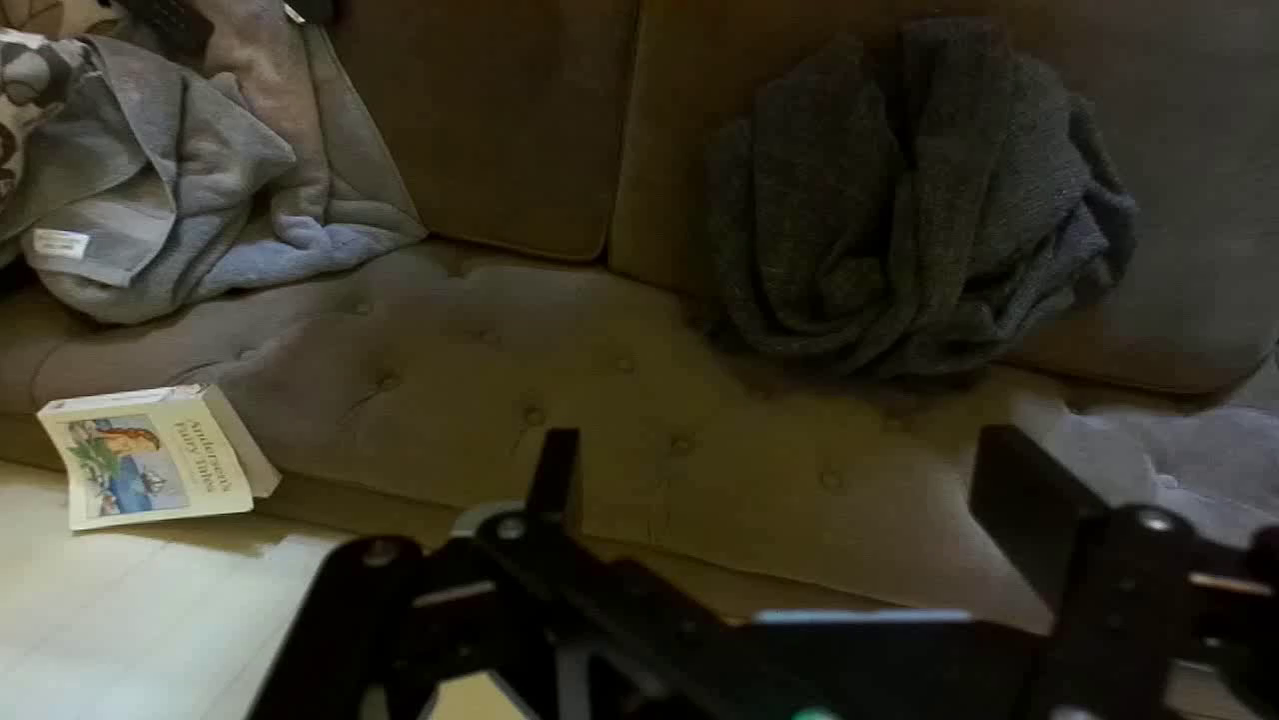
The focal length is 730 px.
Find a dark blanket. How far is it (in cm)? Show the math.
Pixel: (914, 211)
Endpoints: (703, 210), (1125, 188)
Apparent size = √((1125 - 703)² + (210 - 188)²) = 423 px
Physical size ≈ 40.7 cm
Distance from the camera = focal length × physical size / apparent size = 730 × 40.7 / 423 = 70.2 cm
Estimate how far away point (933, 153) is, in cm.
64.5
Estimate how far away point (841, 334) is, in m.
0.738
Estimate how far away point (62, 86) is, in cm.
71.4
